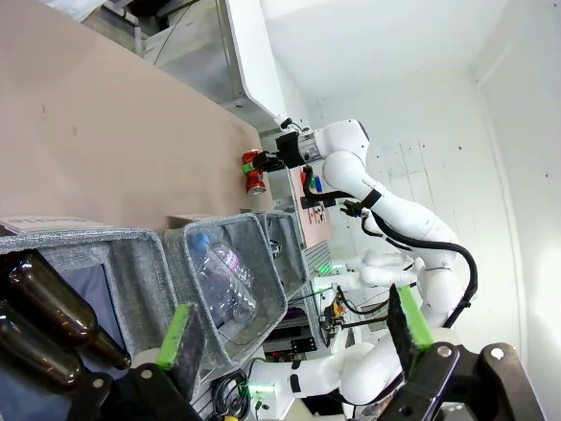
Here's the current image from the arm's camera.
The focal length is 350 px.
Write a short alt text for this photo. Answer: A white robot arm reaches toward a red can on a table beside grey bins holding bottles.
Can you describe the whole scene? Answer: The view is turned on its side and shows a tan tabletop with a row of grey fabric-like bins along it. One bin holds dark brown bottles and another holds clear plastic ones, while a white robot arm has its gripper at a red can. Black gripper parts with green pads show at the bottom, and more white robot equipment and cables are in the background against white walls.
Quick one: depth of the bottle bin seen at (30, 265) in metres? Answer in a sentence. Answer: From the lens, the bottle bin seen at (30, 265) is about 0.25 m away.
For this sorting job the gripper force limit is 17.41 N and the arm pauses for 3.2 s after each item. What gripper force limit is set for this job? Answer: 17.41 N
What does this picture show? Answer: It shows a robot workspace where a white arm is at a red can near grey bins that contain brown and clear bottles.
